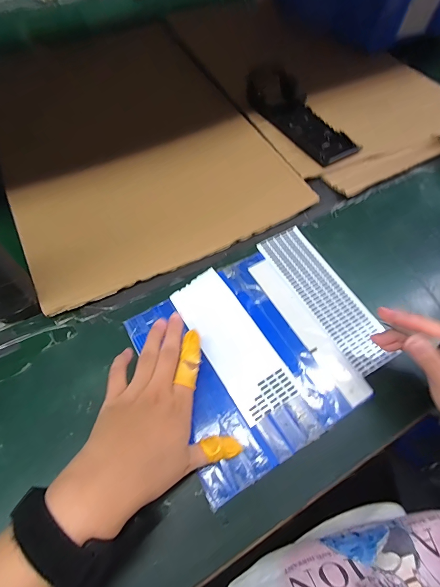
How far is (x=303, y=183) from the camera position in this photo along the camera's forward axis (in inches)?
18.19

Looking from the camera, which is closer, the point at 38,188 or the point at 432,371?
the point at 432,371

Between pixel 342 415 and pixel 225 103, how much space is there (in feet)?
1.754

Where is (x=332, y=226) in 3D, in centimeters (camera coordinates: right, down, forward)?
(15.7, -9.3, 44.6)

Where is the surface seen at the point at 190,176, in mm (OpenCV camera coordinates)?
(-48, -191, 522)

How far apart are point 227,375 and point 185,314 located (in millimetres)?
83

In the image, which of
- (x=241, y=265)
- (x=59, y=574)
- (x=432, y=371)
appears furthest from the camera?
(x=241, y=265)

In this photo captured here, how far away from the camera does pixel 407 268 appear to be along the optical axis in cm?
41.9

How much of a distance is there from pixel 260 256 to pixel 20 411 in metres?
0.314

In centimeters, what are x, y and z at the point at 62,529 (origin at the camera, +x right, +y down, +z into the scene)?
(-9.3, 13.9, 18.9)

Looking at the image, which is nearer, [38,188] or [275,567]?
[275,567]

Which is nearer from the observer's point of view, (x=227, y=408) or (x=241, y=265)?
(x=227, y=408)

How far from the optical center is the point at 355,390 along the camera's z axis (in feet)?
1.082

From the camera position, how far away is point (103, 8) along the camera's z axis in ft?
2.587

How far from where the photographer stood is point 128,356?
297 millimetres

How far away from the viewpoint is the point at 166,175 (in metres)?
0.534

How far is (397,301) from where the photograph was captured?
39.3 cm

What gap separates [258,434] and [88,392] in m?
0.179

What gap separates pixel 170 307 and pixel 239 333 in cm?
8.4

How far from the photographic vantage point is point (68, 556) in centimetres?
18.8

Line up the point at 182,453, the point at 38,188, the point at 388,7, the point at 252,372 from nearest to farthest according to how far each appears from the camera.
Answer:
1. the point at 182,453
2. the point at 252,372
3. the point at 38,188
4. the point at 388,7

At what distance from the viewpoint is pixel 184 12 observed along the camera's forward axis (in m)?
0.704

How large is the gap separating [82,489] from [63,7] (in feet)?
3.473
